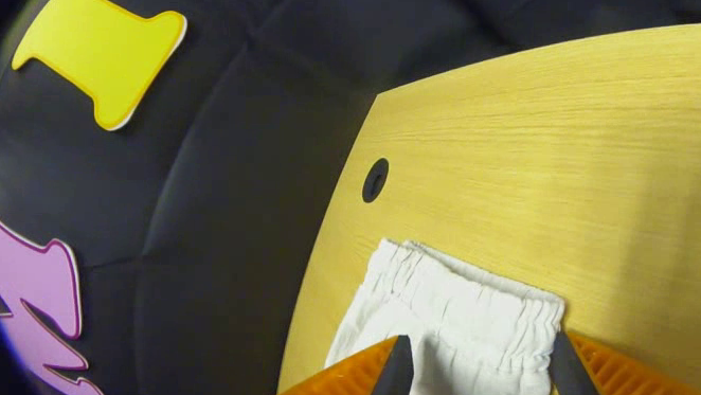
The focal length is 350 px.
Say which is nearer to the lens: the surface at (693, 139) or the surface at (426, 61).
the surface at (693, 139)
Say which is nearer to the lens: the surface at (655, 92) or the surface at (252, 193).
the surface at (655, 92)
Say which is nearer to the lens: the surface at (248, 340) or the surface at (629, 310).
the surface at (629, 310)
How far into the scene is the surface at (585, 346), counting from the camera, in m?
0.096 m
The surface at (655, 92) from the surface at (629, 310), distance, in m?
0.125 m
